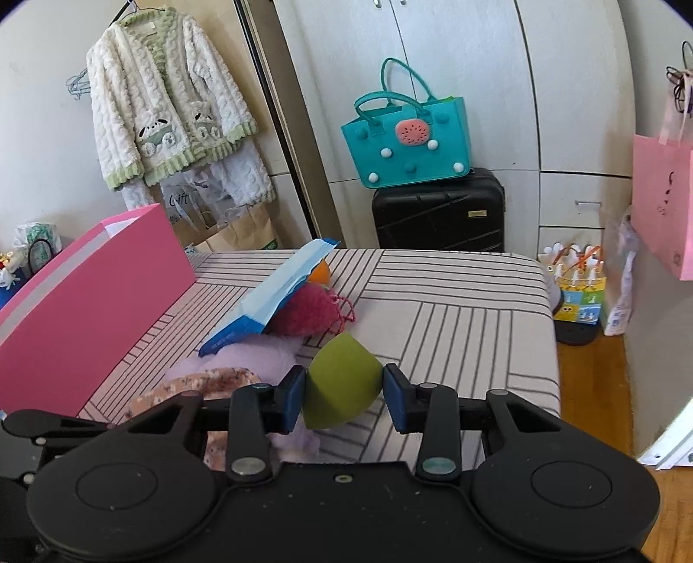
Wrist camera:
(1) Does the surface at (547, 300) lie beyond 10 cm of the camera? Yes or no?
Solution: Yes.
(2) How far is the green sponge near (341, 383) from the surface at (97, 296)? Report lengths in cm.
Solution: They're about 27 cm apart.
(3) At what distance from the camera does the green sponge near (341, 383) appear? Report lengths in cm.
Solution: I'd estimate 14 cm.
